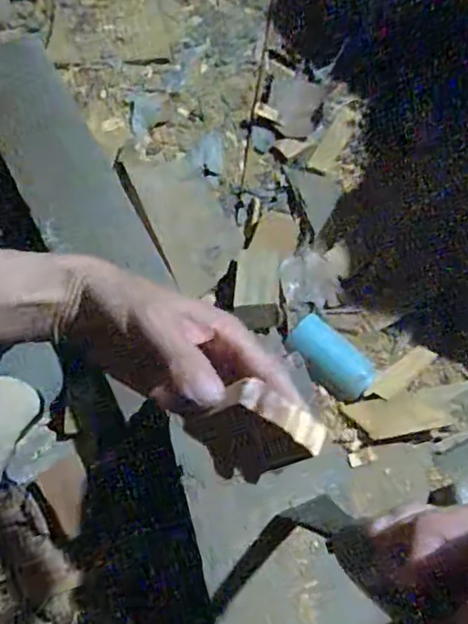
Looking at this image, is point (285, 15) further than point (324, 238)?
Yes

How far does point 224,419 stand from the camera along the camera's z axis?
315 millimetres

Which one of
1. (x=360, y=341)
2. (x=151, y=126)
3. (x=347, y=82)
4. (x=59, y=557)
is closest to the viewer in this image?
(x=59, y=557)

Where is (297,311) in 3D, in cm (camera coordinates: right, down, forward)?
(7.1, -0.1, 63.3)

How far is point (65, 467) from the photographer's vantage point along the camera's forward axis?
55.1 cm

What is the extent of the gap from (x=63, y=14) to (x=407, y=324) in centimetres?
58.4

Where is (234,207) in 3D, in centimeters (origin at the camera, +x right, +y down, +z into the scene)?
(0.1, -12.8, 69.5)

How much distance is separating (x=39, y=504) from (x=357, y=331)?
1.203ft

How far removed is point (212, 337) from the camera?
0.31m

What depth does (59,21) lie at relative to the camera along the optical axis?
2.432ft

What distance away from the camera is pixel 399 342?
2.079 ft

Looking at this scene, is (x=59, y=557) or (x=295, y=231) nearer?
(x=59, y=557)

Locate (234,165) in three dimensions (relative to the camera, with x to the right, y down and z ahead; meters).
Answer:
(0.001, -0.183, 0.711)

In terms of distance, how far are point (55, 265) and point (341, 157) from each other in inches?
19.96

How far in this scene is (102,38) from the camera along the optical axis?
0.73 metres

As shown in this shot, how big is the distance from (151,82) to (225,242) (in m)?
0.23

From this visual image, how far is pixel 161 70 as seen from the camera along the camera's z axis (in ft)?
2.40

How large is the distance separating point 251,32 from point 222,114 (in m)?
0.14

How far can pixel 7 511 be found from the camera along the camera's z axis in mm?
537

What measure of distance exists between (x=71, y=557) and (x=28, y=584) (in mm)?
41

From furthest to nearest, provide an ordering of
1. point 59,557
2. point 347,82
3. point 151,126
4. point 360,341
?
1. point 347,82
2. point 151,126
3. point 360,341
4. point 59,557

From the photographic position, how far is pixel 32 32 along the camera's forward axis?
2.398 ft
